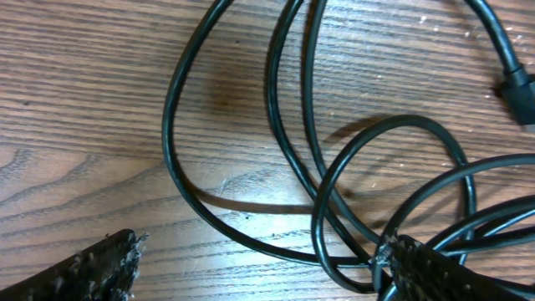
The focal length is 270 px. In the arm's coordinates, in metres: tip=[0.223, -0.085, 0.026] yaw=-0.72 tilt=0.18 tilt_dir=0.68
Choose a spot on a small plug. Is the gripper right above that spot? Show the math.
Small plug: pixel (517, 88)
Where the gripper would land: (264, 199)
Error right in the image ≈ 0.104 m
Error up in the image ≈ 0.055 m
Image right, in the arm's axes = (cos(yaw), sin(yaw)) = (cos(-0.72), sin(-0.72)) = (0.752, -0.659)
Image up, in the arm's axes = (-sin(yaw), cos(yaw)) = (0.659, 0.752)
Move = error right × image right + error up × image up = 0.104 × (0.752, -0.659) + 0.055 × (0.659, 0.752) = (0.114, -0.027) m
Target = tip + move = (0.223, -0.085) + (0.114, -0.027) = (0.337, -0.112) m
Length of the move = √(0.114² + (-0.027)²) = 0.117 m
Lined up (within 0.02 m)? 0.117 ≥ 0.02, so no
